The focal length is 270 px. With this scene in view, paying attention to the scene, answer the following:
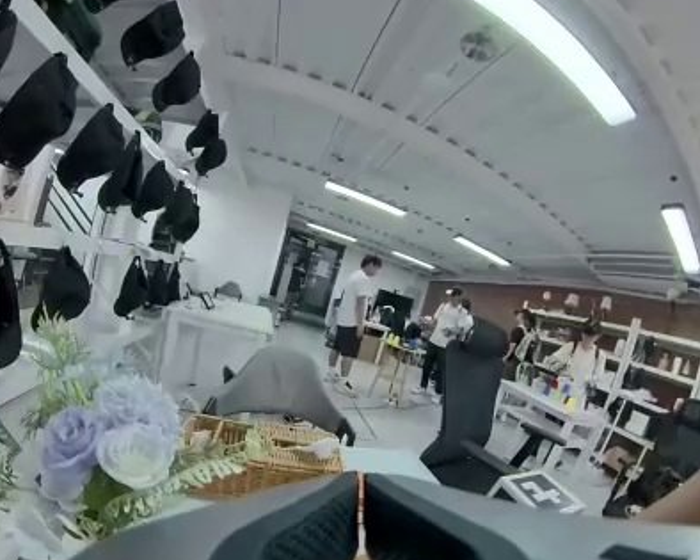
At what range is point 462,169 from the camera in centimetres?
279.7

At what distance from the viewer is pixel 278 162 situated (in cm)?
433.8

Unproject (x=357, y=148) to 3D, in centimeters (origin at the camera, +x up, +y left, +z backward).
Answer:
(169.4, -9.4, -341.1)

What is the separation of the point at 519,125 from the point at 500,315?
350.7 centimetres

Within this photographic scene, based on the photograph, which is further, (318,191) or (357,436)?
(318,191)

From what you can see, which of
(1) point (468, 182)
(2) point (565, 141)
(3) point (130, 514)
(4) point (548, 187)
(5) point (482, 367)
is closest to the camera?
(3) point (130, 514)

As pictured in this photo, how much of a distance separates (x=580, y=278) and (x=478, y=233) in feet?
6.376

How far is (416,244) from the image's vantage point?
6052mm

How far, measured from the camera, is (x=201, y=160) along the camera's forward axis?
4.967 feet

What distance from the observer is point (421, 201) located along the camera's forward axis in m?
4.406

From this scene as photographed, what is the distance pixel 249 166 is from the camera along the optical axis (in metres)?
4.677

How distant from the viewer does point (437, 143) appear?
2673 mm

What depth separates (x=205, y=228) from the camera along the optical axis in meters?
4.984

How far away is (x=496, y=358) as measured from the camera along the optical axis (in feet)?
4.034

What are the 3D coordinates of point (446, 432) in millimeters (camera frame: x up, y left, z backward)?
(-651, -426, -994)

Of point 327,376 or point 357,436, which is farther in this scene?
point 327,376

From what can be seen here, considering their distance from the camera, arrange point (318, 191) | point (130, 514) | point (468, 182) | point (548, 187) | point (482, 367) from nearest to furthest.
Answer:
1. point (130, 514)
2. point (482, 367)
3. point (548, 187)
4. point (468, 182)
5. point (318, 191)

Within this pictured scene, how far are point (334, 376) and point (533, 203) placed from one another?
337.1 cm

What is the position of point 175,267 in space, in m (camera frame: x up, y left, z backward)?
(0.113, 1.063, -1.510)

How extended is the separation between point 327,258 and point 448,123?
11.674 feet

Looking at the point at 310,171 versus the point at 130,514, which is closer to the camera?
the point at 130,514

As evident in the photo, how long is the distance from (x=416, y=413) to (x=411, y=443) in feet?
2.672

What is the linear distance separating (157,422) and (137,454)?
28 mm
